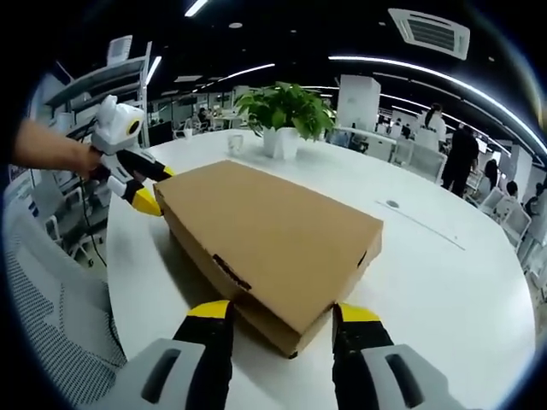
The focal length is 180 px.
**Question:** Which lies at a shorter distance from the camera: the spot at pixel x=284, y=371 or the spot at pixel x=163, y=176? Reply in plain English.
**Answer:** I'd say the spot at pixel x=284, y=371.

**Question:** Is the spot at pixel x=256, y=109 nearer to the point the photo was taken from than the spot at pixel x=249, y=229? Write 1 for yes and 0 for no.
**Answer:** 0

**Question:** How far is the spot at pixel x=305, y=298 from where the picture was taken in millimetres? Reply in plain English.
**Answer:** Its depth is about 96 mm.

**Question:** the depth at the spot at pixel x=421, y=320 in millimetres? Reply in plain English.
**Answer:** Looks like 155 mm.

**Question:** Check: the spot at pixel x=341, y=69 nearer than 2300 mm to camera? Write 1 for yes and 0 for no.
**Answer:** 0

